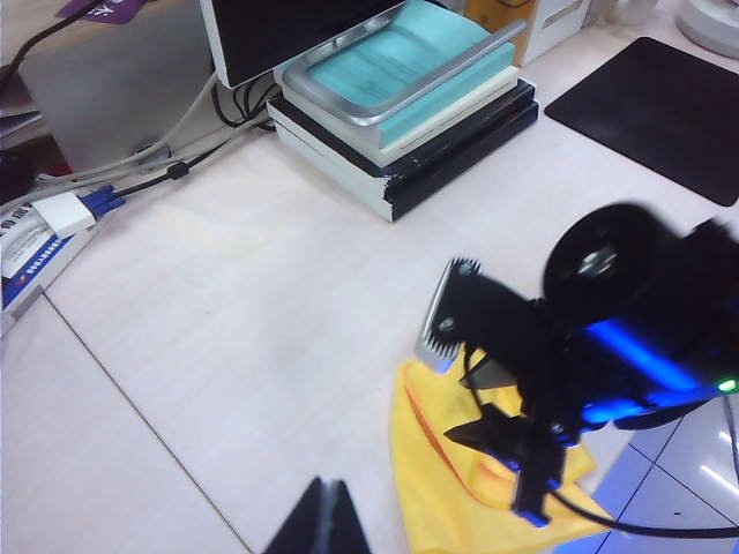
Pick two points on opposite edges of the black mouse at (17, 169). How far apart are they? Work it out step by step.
Actual span ≈ 4.6 cm
Edge pixels: (17, 154), (17, 197)
Apparent span = 197 − 154 = 43 px
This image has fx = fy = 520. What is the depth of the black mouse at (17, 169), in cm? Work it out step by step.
Distance = focal length × actual span / apparent span = 520 × 4.6 / 43 = 55.6 cm
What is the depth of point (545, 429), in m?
0.309
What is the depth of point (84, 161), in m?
0.584
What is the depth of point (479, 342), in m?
0.304
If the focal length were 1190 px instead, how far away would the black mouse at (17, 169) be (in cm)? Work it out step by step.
Distance = focal length × actual span / apparent span = 1190 × 4.6 / 43 = 127.3 cm
